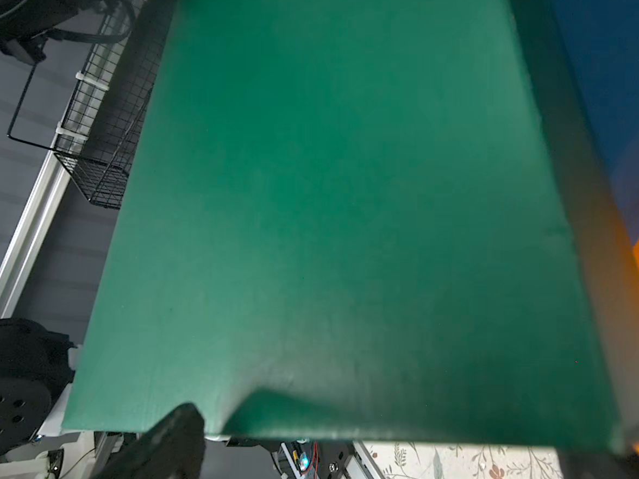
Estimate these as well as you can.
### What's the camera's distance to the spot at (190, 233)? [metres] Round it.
Approx. 0.16 m.

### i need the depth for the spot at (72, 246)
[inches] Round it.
Approx. 25 in.

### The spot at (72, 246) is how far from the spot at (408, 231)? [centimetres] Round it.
Approx. 68 cm.

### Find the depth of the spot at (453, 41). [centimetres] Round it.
Approx. 9 cm.

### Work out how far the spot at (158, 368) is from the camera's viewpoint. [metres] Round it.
Approx. 0.15 m.

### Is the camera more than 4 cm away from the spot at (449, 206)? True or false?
True.

